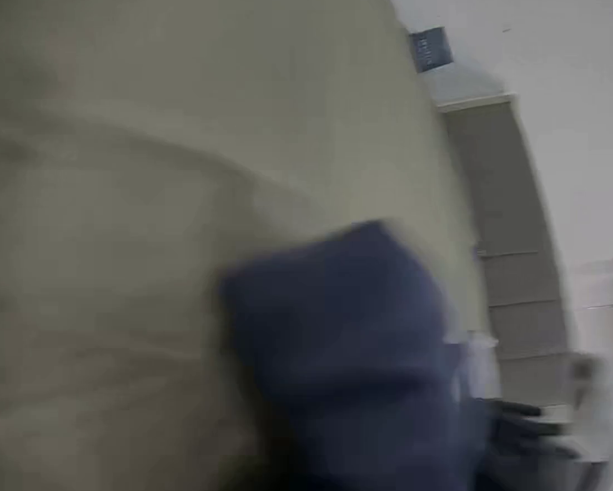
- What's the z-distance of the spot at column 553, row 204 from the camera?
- That's 1838 millimeters.
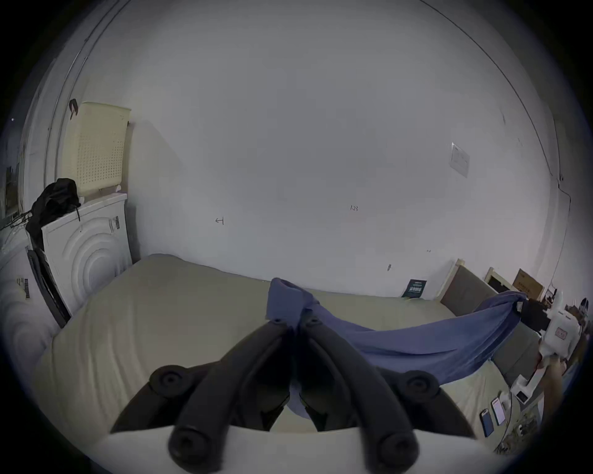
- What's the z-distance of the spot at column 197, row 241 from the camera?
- That's 854 millimeters.
